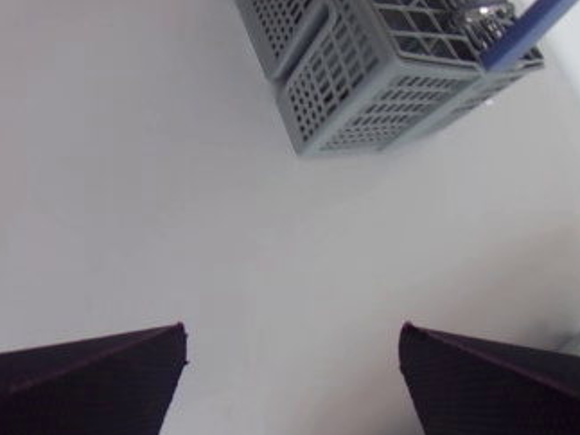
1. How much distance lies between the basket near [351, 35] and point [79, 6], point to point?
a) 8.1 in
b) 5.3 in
a
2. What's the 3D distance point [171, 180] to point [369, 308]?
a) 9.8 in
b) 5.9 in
b
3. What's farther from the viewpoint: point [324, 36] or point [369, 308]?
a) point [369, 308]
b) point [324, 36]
a
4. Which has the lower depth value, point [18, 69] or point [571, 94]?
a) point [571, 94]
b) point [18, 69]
b
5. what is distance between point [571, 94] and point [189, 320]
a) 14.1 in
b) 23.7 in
b
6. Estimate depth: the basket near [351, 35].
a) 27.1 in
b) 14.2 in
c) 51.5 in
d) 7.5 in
d
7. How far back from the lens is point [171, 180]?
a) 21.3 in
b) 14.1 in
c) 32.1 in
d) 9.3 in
d
